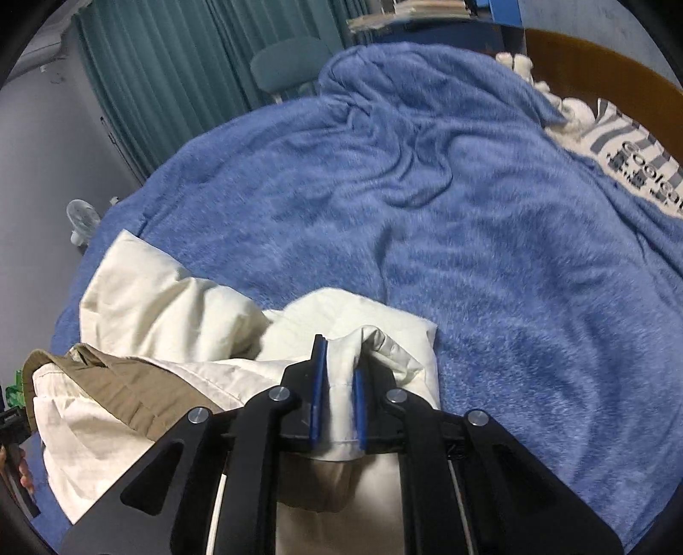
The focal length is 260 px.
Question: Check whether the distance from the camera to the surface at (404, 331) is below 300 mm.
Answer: Yes.

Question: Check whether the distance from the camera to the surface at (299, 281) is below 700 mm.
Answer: Yes.

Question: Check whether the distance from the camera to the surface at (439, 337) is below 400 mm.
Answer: Yes.

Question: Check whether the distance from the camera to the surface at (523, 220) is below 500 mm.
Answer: Yes.

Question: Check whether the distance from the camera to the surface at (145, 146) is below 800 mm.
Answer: No.

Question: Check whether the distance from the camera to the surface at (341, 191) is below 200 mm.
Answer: No.

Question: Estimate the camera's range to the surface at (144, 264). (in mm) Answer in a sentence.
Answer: The surface at (144, 264) lies at roughly 203 mm from the camera.

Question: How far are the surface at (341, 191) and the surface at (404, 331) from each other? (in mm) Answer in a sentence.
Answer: A straight line from the surface at (341, 191) to the surface at (404, 331) would be 251 mm long.

